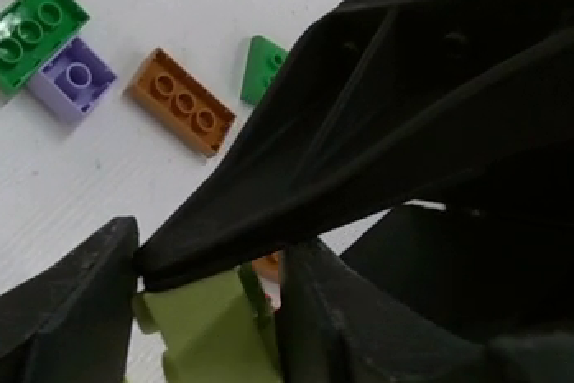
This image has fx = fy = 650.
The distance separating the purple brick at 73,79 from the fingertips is 20cm.
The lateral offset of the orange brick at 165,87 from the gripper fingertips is 3cm left.
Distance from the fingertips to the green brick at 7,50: 21cm.
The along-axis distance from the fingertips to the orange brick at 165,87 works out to 19cm.
